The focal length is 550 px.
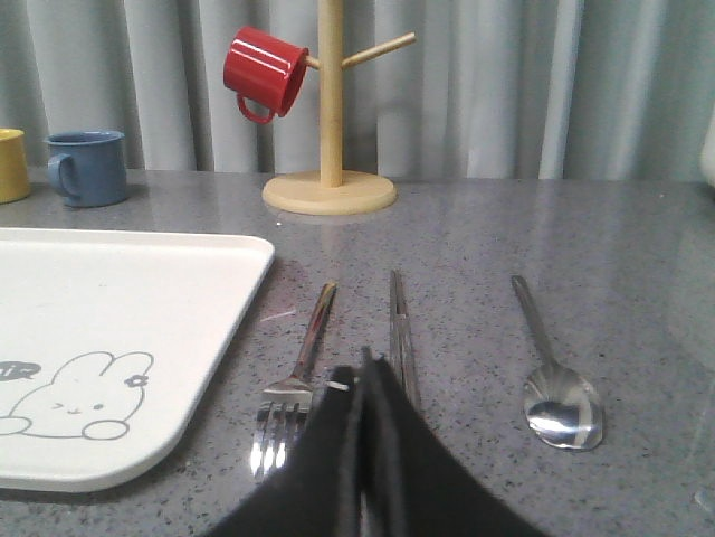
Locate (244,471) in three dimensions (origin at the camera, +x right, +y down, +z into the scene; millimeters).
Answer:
(-46, 90, 231)

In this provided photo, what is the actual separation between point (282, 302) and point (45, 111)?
20.74 inches

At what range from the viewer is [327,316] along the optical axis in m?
0.355

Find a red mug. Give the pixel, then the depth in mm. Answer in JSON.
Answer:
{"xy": [263, 73], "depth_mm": 540}

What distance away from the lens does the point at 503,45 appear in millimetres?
621

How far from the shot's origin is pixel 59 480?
208 mm

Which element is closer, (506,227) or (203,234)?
(203,234)

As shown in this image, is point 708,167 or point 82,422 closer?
point 82,422

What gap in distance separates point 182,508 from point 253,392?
76 mm

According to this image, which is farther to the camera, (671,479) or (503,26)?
(503,26)

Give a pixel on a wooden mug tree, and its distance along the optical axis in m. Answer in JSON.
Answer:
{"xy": [332, 124], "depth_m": 0.585}

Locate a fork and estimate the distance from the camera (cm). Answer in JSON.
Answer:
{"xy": [293, 382], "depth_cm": 27.9}

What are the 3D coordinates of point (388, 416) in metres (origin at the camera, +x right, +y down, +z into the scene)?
(0.006, 0.026, 0.089)

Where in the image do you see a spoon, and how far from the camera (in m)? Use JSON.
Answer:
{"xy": [555, 386], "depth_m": 0.277}

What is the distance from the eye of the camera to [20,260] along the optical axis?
0.433 metres

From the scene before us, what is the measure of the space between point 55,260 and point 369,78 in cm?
40.6

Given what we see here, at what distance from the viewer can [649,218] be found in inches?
21.64

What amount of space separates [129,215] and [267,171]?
8.78 inches

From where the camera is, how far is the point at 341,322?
348 mm

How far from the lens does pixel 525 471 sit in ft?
0.760

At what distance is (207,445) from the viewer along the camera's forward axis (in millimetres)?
245
